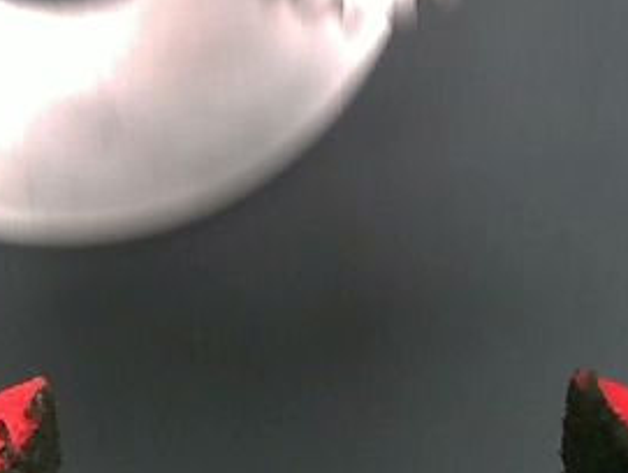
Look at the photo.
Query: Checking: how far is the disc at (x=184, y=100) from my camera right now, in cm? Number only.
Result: 16.6
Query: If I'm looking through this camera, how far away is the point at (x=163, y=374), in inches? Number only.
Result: 7.7
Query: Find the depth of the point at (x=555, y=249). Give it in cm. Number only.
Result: 19.7
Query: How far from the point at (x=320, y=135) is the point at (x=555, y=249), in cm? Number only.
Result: 5.8
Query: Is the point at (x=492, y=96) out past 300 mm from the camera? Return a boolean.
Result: false
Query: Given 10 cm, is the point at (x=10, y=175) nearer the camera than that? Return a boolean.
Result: false
